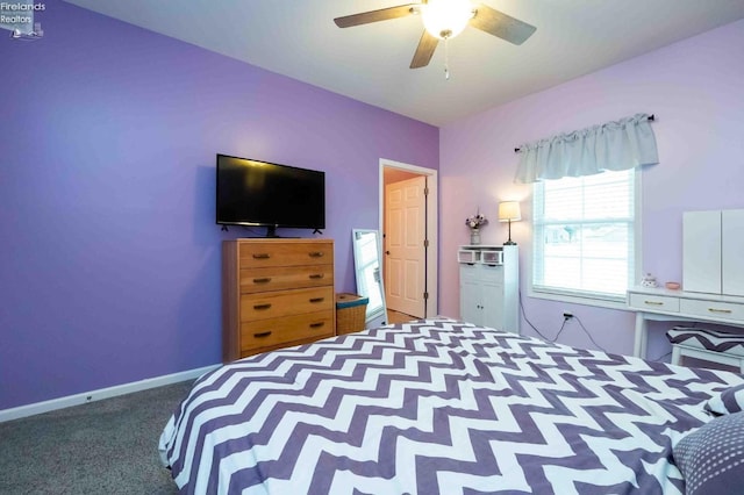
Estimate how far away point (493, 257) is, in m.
3.357
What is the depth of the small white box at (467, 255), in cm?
364.0
